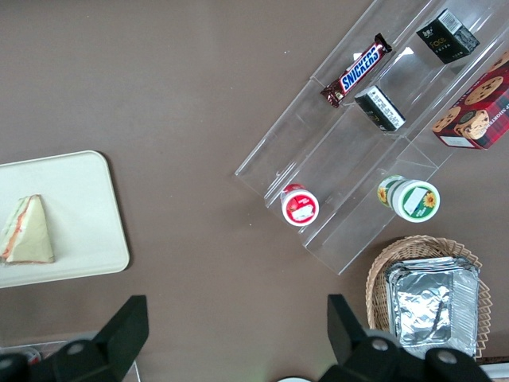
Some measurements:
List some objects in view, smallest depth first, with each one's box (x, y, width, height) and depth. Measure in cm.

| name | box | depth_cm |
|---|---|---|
| white red-labeled container | [377, 175, 64, 48] | 39.0 |
| white red-labeled container | [281, 184, 38, 43] | 41.6 |
| small black box | [355, 86, 51, 45] | 42.1 |
| chocolate bar | [321, 33, 71, 75] | 49.7 |
| clear plastic tray | [235, 0, 274, 273] | 60.7 |
| wicker basket | [366, 236, 126, 122] | 62.5 |
| white rectangular plate | [0, 151, 129, 137] | 63.0 |

